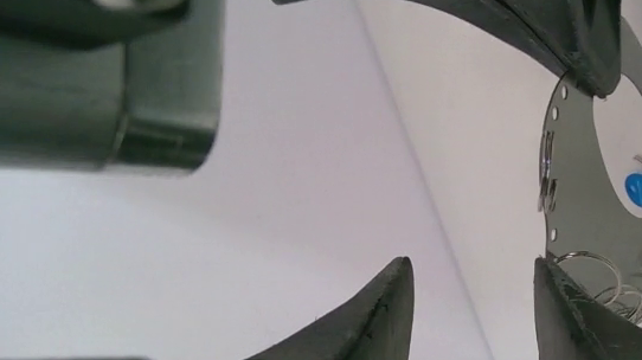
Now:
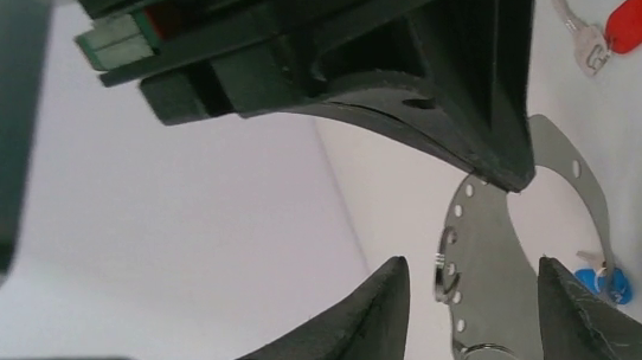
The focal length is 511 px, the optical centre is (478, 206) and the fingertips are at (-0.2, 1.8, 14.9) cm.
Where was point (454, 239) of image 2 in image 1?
[554, 145]
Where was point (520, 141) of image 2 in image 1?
[612, 42]
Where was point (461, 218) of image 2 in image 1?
[557, 122]
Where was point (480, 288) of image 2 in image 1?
[569, 199]
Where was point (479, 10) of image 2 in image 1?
out of view
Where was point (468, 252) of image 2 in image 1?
[561, 160]
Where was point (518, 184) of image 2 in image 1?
[606, 88]
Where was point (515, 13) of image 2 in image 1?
out of view
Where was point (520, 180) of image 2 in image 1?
[608, 85]
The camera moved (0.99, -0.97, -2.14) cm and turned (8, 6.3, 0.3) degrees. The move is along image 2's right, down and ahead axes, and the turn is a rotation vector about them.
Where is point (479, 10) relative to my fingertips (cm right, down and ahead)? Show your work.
Match in image 1: out of view, so can't triangulate
Estimated depth ≈ 13.3 cm
Right of the camera = (x - centre x) · depth / focal length = (479 - 478) · 13.3 / 511 = 0.0 cm
Down from the camera = (y - centre y) · depth / focal length = (10 - 206) · 13.3 / 511 = -5.1 cm
Offset = (right, down, depth) - fingertips = (0.0, -5.1, 13.3) - (-0.2, 1.8, 14.9) = (0.2, -6.9, -1.6) cm
Between the fingers? no
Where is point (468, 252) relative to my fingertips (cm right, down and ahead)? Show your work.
Match in image 1: (561, 160)
Lens distortion: small
With the camera's turn undone = (561, 160) rotated by (-8, -6.3, -0.3) degrees = (504, 231)
Disparity in x = 504 - 468 = 36 px
Pixels from centre = 504 - 478 = 26 px
Depth = (focal length · move right - pixels from centre · move ahead) / disparity = (511 · 0.99 - 26 · (-2.14)) / 36 = (505.89 - (-55.64)) / 36 = 561.53 / 36 = 15.6 cm
Right of the camera = (x - centre x) · depth / focal length = (468 - 478) · 15.6 / 511 = -0.3 cm
Down from the camera = (y - centre y) · depth / focal length = (252 - 206) · 15.6 / 511 = 1.4 cm
Offset = (right, down, depth) - fingertips = (-0.3, 1.4, 15.6) - (-0.2, 1.8, 14.9) = (-0.1, -0.4, 0.7) cm
Between the fingers? maybe
